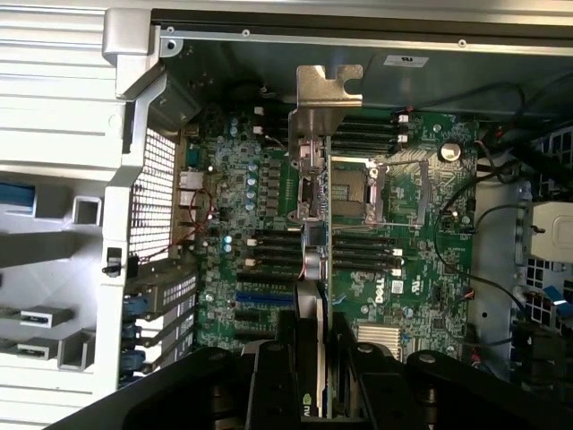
1. How far back from the lens is the GPU at pixel [324, 304] in millimeters? Roughly is fine. Tell me briefly.
142 millimetres or so.
2. What's the depth to the surface at [553, 159] in millimeters? Roughly is fine. Tell me briefly.
I'd say 332 millimetres.
3. How far back from the lens is the motherboard at pixel [403, 268] in millimeters? Roughly is fine. Tell me briefly.
It's roughly 363 millimetres from the lens.
4. What is the distance between the camera and the surface at [320, 393] in millimeters? Roughly is fine. Tell me briefly.
The camera is 131 millimetres from the surface at [320, 393].
